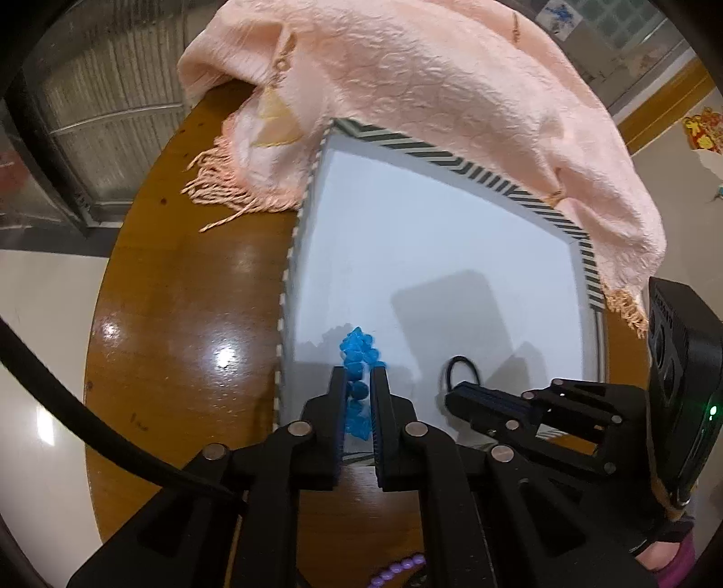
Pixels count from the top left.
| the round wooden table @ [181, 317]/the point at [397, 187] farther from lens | the point at [397, 187] |
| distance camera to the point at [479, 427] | 0.136 m |
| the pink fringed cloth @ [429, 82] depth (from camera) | 0.168 m |
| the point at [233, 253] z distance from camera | 0.171 m |
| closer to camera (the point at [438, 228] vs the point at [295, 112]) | the point at [295, 112] |
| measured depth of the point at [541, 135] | 0.225 m |
